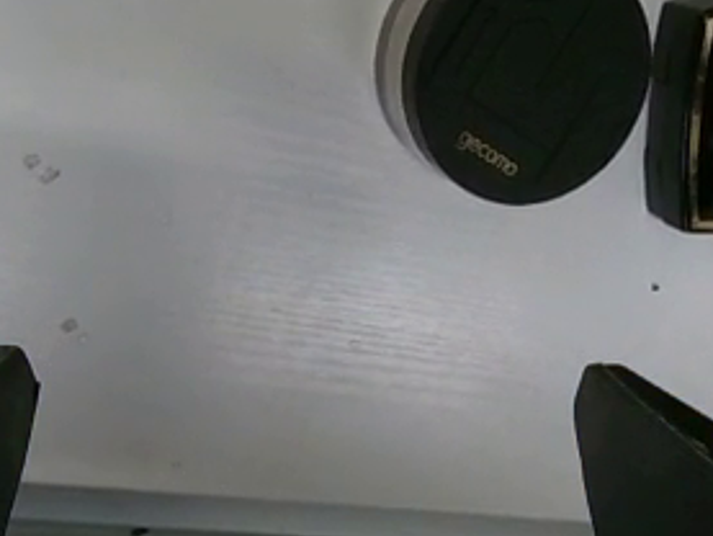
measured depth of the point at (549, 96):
23.9 cm
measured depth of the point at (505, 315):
29.0 cm
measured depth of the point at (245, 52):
23.7 cm
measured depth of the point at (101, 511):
27.0 cm
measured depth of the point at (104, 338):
25.1 cm
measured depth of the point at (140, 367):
25.7 cm
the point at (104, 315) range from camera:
24.9 cm
